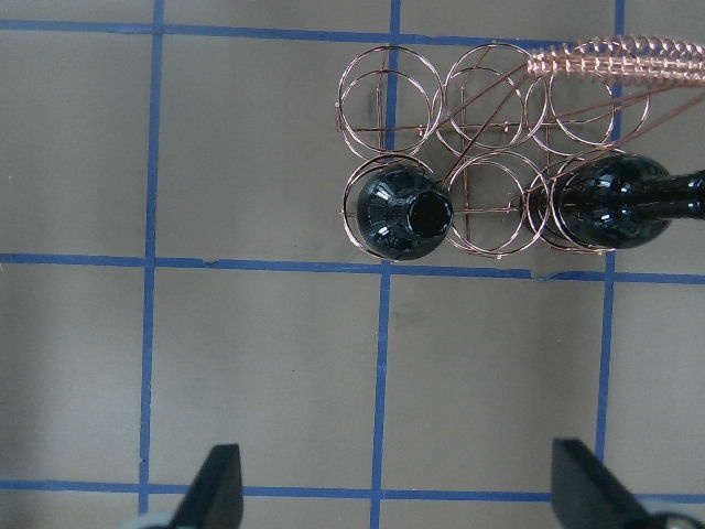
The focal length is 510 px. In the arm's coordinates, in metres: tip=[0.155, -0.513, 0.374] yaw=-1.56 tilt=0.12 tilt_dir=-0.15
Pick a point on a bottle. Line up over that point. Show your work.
Bottle: at (404, 209)
Where the gripper would land: (362, 328)
Offset right in the image ≈ 0.019 m
Offset up in the image ≈ 0.092 m
Image right, in the arm's axes = (cos(yaw), sin(yaw)) = (cos(-1.56), sin(-1.56)) = (0.011, -1.000)
Image up, in the arm's axes = (-sin(yaw), cos(yaw)) = (1.000, 0.011)
Move = offset right * image right + offset up * image up = 0.019 * (0.011, -1.000) + 0.092 * (1.000, 0.011) = (0.092, -0.018) m
New position = tip + move = (0.155, -0.513) + (0.092, -0.018) = (0.247, -0.531) m
Length of the move = sqrt(0.092^2 + (-0.018)^2) = 0.094 m
Lined up before the move (within 0.02 m)? 0.094 >= 0.02, so no
